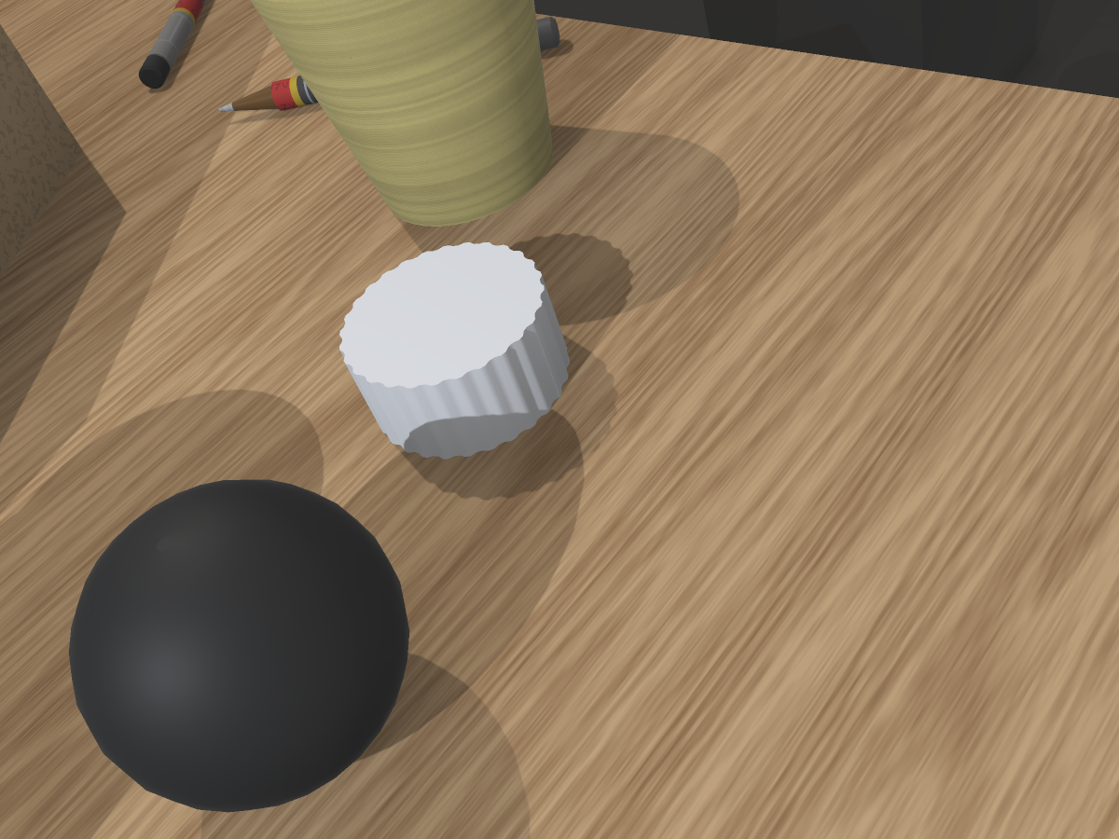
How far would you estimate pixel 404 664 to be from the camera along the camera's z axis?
7.64 inches

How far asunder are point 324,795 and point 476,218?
0.172m

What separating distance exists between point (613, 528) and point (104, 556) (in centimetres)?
9.7

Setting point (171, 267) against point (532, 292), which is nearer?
point (532, 292)

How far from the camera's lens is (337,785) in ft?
0.669

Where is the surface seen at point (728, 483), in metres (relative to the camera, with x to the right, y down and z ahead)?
(0.035, 0.013, 0.229)

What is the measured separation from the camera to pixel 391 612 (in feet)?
0.617

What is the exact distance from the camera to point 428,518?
24.3 centimetres

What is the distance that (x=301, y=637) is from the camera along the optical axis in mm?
172

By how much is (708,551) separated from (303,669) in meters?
0.084

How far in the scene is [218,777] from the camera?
0.173m

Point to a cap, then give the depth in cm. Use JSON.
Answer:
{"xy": [456, 350], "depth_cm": 24.3}

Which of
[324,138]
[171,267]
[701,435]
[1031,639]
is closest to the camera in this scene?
[1031,639]

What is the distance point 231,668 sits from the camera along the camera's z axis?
168 millimetres

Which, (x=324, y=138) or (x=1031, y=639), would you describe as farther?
(x=324, y=138)

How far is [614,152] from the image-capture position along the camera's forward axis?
1.063 feet

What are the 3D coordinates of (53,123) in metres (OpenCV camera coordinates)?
(-0.184, -0.107, 0.404)

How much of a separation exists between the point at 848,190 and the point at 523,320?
0.320ft
